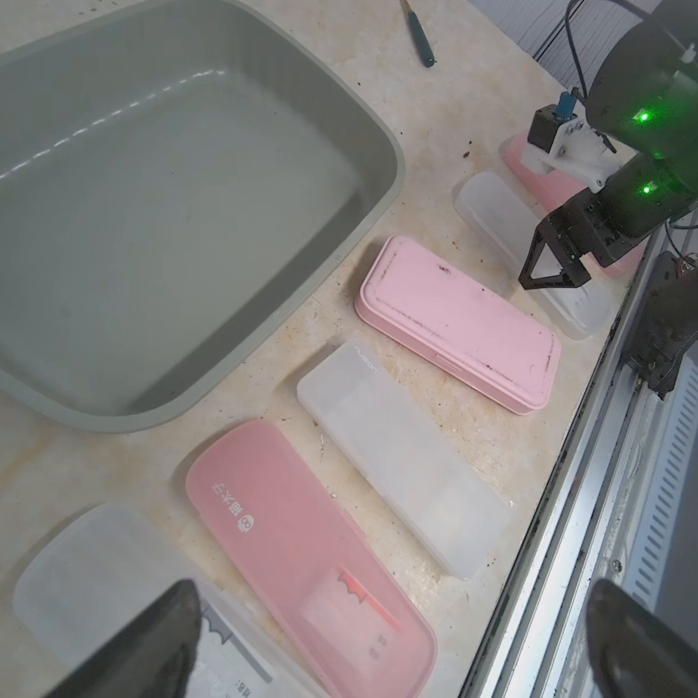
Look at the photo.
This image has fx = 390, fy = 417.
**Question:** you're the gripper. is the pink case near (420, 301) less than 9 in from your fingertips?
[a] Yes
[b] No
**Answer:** b

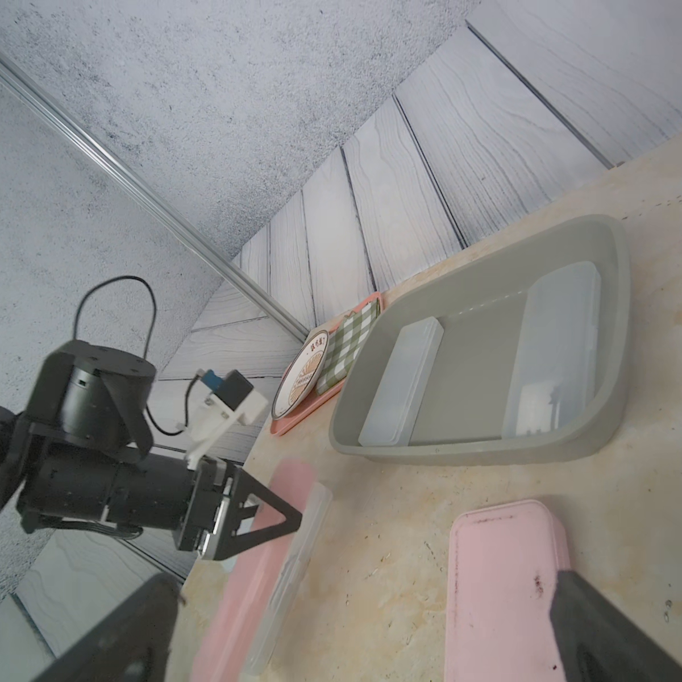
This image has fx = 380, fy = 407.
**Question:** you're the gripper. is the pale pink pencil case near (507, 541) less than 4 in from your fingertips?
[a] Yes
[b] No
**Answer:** b

